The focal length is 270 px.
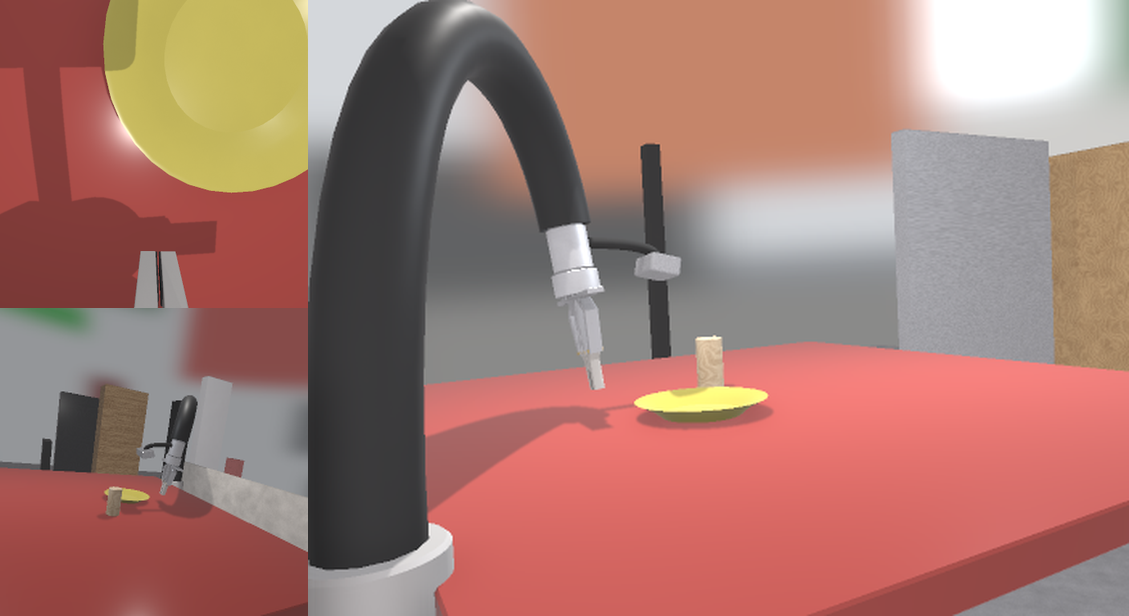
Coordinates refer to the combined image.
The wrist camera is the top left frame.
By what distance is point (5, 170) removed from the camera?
0.163 m

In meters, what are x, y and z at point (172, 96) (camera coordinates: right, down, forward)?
(0.011, -0.035, 0.164)

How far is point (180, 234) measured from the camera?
0.634ft

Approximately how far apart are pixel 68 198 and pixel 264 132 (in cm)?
13.6

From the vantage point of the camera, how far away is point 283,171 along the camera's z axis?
0.172m

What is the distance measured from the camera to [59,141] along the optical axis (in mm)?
164

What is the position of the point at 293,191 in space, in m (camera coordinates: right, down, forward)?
(0.102, 0.028, 0.199)

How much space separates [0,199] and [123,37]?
12.6 cm

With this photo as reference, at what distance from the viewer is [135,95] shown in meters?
0.151

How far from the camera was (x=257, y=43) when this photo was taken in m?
0.165

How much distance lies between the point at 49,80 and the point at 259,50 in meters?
0.129

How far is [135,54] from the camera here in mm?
147

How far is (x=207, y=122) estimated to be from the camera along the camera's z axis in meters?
0.172

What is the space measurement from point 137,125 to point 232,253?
0.125 metres
